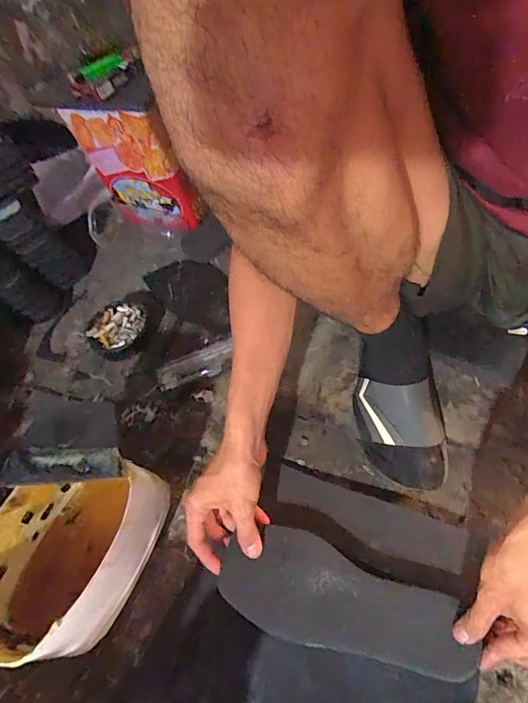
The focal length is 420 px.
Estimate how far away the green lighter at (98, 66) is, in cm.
60.8
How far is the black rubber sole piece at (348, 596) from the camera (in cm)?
42.6
